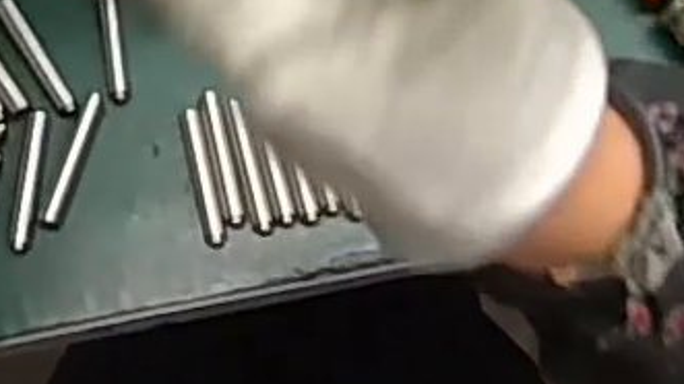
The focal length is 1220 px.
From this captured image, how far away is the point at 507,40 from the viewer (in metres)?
0.191

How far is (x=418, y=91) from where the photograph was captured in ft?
0.611

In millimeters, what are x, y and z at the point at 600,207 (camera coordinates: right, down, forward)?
(48, 3, 226)

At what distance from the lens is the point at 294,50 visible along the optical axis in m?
0.180

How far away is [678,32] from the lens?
0.434 m

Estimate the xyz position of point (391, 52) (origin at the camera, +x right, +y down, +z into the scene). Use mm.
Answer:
(7, -21, 182)

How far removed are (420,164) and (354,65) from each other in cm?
2.2

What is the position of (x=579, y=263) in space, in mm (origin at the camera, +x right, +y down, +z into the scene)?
(45, 13, 229)

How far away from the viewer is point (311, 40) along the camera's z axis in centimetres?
18.0

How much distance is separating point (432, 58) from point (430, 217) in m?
0.030

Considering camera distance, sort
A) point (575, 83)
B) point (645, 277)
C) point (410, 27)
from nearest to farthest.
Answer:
point (410, 27) < point (575, 83) < point (645, 277)

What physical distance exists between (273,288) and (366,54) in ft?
0.814

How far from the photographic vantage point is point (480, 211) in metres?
0.205

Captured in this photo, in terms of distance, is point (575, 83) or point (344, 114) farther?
point (575, 83)

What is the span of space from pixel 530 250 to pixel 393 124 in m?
0.054

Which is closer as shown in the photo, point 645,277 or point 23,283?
point 645,277

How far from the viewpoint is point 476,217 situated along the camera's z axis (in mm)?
206

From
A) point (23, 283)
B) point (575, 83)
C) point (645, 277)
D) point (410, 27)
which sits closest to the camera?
point (410, 27)

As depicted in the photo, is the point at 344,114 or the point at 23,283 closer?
the point at 344,114

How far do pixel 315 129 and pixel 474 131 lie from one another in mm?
27

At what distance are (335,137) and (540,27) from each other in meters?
0.039

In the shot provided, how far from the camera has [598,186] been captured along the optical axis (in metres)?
0.226

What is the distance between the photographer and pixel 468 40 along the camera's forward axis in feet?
0.607
